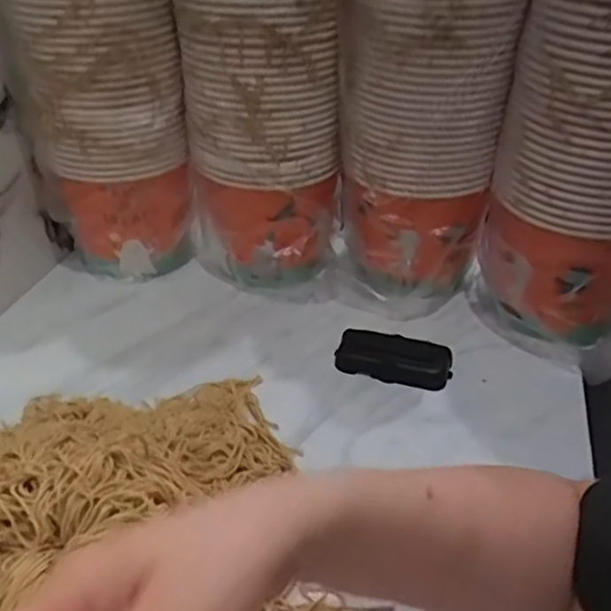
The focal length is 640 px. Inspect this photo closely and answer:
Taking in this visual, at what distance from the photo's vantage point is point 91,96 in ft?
1.980

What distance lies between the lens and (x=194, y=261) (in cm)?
76.8

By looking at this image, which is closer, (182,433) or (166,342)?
(182,433)

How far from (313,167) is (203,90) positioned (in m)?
0.128

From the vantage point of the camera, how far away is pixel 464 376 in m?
0.601

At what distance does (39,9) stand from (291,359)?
0.389 metres

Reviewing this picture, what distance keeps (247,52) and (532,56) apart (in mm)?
240

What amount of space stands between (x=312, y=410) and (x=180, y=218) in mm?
300

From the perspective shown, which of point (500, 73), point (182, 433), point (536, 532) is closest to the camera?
point (536, 532)

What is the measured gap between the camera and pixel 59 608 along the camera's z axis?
0.727 feet

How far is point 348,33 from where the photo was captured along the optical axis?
0.580 meters

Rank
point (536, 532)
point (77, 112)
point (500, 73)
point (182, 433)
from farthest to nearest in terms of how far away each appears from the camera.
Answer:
point (77, 112), point (500, 73), point (182, 433), point (536, 532)

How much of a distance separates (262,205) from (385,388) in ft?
0.725

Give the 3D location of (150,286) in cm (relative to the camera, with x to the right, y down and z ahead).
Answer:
(-17.7, -2.2, 72.5)

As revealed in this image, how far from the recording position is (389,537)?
300 mm

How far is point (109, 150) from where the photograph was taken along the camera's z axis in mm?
633

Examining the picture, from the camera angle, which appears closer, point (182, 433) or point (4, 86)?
point (182, 433)

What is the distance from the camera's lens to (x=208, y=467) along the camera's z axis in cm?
45.6

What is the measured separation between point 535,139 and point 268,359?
31.5cm

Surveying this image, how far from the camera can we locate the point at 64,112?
2.026 ft

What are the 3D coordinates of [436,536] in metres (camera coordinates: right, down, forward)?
(0.065, 0.114, 0.315)

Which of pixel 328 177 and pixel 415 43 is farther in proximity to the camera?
pixel 328 177

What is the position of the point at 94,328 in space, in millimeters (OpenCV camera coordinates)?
(-215, 24, 648)
